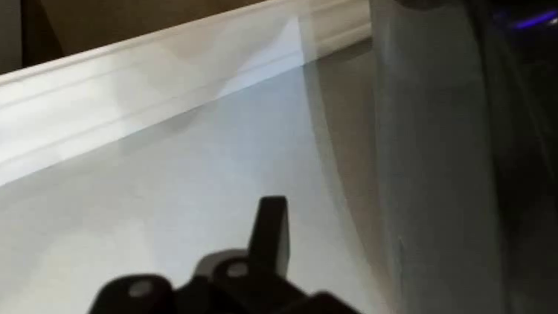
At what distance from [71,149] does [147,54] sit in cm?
9.0

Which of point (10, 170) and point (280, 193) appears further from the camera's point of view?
point (280, 193)

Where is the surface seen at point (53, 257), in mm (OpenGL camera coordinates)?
(-142, -64, -364)

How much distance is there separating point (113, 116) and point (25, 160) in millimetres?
61

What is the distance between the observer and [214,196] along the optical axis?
43.6cm

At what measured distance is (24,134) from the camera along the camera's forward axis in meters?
0.350

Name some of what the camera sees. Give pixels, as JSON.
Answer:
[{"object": "lid", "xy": [444, 144]}]

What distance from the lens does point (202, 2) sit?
4.807 feet

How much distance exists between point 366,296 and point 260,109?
220mm

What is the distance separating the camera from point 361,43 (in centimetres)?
54.2

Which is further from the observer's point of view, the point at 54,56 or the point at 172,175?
the point at 54,56

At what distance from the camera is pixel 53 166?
0.362 meters

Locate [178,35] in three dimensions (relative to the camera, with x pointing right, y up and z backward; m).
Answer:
(-0.075, 0.092, -0.427)

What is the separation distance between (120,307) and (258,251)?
0.111ft

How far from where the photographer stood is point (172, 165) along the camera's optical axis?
0.413m

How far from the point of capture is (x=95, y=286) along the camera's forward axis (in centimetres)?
38.1

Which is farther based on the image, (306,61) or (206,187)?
(306,61)

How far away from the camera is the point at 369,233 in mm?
540
